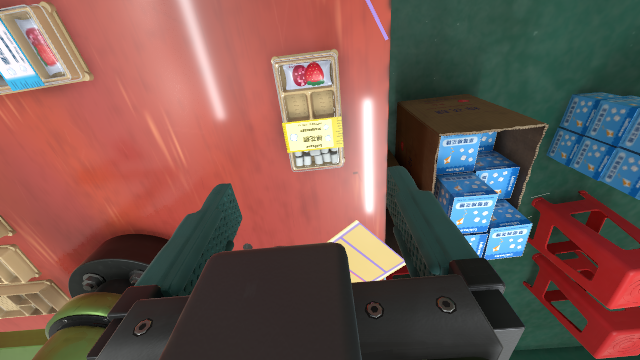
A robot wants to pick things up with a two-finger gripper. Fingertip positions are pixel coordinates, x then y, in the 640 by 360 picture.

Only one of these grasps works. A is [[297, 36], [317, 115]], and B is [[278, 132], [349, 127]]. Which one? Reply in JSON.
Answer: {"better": "B", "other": "finger_hits_object"}

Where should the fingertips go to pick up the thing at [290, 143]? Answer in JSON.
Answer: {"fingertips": [[273, 120], [350, 111]]}

